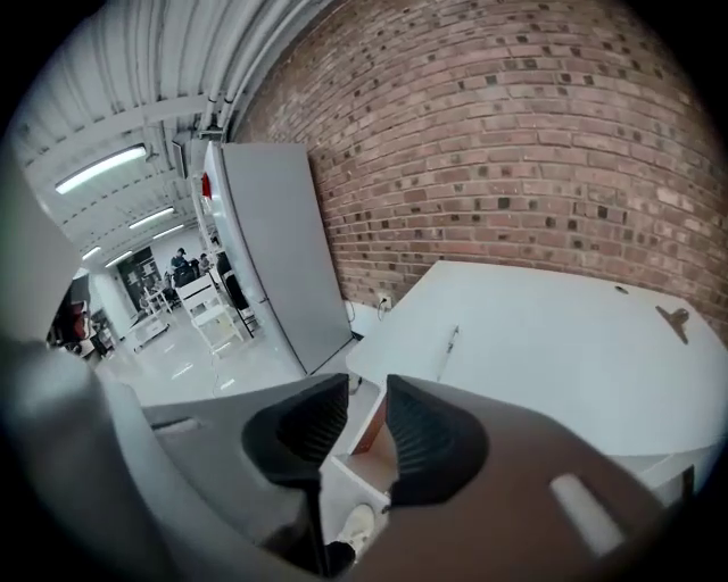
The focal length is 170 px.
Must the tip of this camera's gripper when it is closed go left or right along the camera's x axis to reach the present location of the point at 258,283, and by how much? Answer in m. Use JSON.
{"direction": "left", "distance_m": 0.557}

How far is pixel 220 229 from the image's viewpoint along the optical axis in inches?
32.96

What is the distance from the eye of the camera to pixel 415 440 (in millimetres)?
71

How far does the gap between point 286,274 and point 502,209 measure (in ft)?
3.53

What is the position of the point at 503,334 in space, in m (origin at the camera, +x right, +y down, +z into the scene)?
(0.292, 0.097, 0.297)

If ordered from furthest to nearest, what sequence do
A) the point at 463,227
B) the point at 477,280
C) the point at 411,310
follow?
1. the point at 463,227
2. the point at 477,280
3. the point at 411,310

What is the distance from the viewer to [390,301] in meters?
1.08

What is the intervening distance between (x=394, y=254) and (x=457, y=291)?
0.49m

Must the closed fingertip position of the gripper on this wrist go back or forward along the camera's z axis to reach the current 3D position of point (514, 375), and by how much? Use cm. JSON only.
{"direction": "forward", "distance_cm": 10.8}

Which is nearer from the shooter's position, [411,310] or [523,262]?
[411,310]

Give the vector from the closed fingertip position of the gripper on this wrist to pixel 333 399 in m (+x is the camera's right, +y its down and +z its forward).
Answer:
(-0.011, 0.012, -0.017)

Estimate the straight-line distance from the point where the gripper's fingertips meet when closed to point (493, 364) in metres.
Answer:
0.29

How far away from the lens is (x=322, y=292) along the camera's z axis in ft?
3.82

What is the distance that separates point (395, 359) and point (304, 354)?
0.98 m

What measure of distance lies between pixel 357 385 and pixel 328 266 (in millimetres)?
841

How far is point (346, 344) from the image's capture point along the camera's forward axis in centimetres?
143.7

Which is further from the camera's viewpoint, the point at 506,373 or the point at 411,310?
the point at 411,310

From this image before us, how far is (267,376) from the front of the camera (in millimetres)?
1226

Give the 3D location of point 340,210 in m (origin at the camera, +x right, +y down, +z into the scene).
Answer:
(-0.151, -0.491, 1.013)

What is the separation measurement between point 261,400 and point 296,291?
3.341 feet

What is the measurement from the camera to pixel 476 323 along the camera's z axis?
347 millimetres

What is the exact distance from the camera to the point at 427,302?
1.498ft

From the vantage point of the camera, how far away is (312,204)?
3.260 feet

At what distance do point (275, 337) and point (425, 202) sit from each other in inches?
44.41

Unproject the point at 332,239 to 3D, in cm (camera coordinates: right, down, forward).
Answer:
(-22.8, -35.5, 118.2)

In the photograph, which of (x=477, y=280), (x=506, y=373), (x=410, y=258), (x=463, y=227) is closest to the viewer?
(x=506, y=373)

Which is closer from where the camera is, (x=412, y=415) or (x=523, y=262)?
(x=412, y=415)
